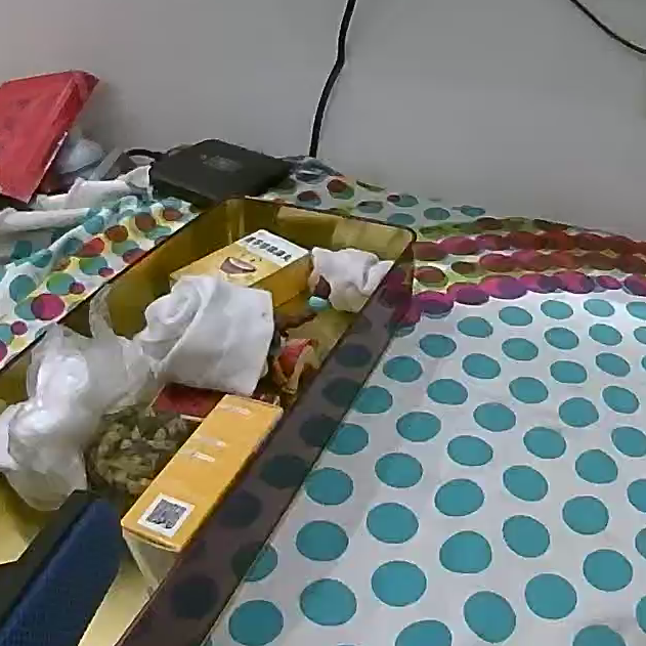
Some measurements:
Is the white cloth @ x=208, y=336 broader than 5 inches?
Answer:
No
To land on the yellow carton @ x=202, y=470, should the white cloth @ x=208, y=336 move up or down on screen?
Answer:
down
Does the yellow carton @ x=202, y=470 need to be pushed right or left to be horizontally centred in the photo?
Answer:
right
